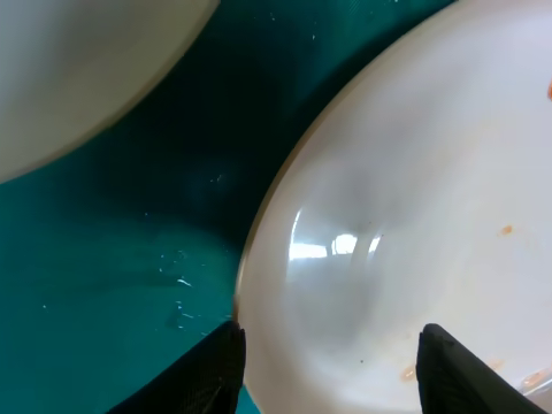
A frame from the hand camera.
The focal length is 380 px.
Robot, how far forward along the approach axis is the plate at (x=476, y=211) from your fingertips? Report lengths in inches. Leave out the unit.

1.5

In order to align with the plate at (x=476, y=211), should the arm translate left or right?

right

